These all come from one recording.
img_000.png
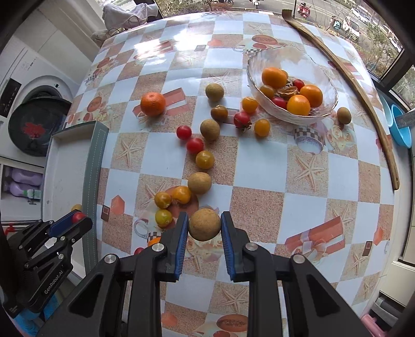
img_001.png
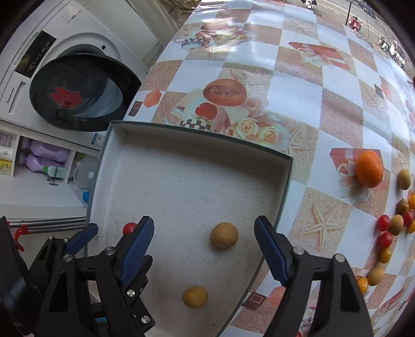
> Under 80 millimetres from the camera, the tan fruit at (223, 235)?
no
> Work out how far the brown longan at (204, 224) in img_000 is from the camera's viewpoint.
roughly 111 millimetres
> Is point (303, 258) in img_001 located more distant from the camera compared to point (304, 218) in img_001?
no
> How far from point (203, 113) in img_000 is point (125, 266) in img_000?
roughly 205 millimetres
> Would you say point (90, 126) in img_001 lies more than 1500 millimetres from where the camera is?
no
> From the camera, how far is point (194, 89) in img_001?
roughly 182 millimetres
